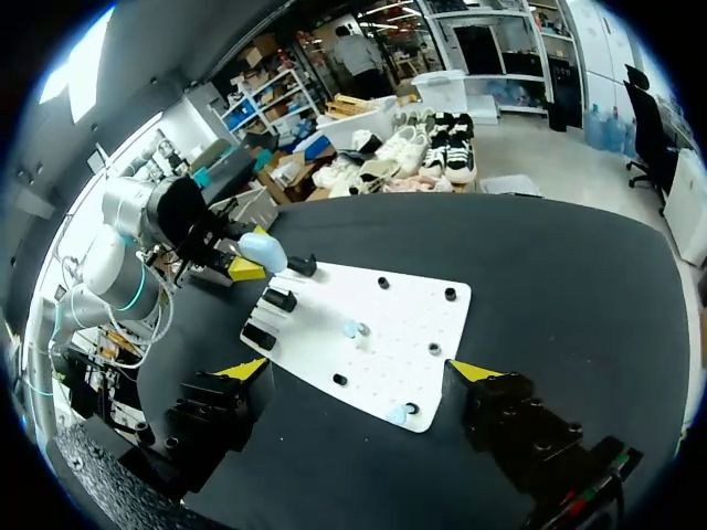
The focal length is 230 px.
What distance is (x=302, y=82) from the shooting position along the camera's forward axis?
2.362 meters

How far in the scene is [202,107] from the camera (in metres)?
2.974

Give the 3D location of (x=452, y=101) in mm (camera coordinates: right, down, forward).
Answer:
(509, -959, 922)

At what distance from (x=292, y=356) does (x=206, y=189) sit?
1.870m

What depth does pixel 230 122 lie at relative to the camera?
11.271ft

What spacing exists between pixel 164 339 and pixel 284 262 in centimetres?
56.0

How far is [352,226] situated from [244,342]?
0.851 ft

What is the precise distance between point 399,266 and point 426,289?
58 millimetres

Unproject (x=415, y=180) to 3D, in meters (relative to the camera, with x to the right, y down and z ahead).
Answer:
(0.182, -0.307, 0.680)

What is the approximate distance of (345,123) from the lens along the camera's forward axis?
3.209 feet

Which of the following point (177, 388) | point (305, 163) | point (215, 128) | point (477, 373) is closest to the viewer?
point (477, 373)

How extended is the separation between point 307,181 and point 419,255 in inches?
68.32

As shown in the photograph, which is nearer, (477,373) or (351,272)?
(477,373)

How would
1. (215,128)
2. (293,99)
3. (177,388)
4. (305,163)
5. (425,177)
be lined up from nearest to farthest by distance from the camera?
(177,388) < (425,177) < (305,163) < (293,99) < (215,128)

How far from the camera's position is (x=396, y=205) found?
0.371m

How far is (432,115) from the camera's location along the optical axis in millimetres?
913

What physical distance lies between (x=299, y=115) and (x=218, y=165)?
2.610m

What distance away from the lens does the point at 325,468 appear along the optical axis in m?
0.181

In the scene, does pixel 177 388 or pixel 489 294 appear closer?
pixel 489 294

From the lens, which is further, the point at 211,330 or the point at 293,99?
the point at 293,99

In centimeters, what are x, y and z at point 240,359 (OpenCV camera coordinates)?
(-18.3, 12.7, 31.2)

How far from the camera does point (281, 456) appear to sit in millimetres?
203

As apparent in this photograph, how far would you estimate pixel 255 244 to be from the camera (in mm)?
214
